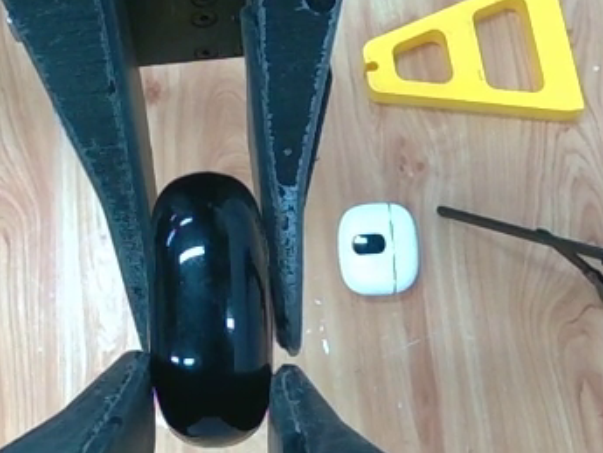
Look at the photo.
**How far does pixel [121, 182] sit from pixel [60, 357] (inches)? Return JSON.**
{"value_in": 13.0}

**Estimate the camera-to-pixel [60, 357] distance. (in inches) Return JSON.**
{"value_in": 17.4}

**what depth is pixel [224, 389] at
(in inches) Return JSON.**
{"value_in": 5.4}

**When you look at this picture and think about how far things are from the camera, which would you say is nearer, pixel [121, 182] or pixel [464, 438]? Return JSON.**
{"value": "pixel [121, 182]"}

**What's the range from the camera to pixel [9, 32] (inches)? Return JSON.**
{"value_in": 19.9}

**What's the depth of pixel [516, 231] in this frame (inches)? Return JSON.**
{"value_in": 17.0}

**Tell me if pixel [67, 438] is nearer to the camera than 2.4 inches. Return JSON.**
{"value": false}

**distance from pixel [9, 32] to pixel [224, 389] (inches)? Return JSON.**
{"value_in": 17.4}

